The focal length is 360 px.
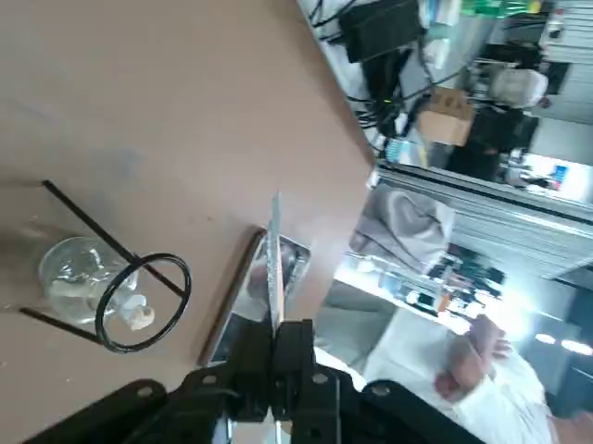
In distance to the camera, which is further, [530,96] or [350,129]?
[530,96]

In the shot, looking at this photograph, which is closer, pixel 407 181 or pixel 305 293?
pixel 305 293

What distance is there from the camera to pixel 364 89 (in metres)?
0.750

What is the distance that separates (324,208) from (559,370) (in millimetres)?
6194

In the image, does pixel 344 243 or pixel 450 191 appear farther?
pixel 344 243

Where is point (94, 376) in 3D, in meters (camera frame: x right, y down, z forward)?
(-0.234, 0.173, 0.404)

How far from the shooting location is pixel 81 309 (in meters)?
0.299

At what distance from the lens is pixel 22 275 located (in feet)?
1.005

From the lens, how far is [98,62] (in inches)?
11.93

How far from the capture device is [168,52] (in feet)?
1.162

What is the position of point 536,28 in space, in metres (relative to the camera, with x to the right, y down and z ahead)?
(3.008, -2.518, 4.518)

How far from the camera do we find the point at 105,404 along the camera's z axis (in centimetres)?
8.8

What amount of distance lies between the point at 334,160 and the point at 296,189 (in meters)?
0.141

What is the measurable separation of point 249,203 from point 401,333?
789 millimetres

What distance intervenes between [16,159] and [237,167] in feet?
0.853

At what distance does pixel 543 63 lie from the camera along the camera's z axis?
488.3cm

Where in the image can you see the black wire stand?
(142, 300)

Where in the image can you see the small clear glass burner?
[82, 278]

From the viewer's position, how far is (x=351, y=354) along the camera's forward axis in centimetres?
113.5
